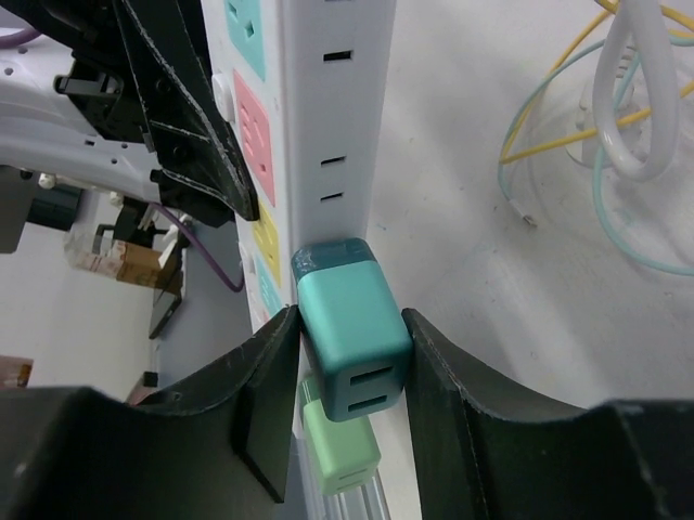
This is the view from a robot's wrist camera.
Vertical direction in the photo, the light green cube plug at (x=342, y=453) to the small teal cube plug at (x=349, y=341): up.
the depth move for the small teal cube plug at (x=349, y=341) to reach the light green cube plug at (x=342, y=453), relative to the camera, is farther
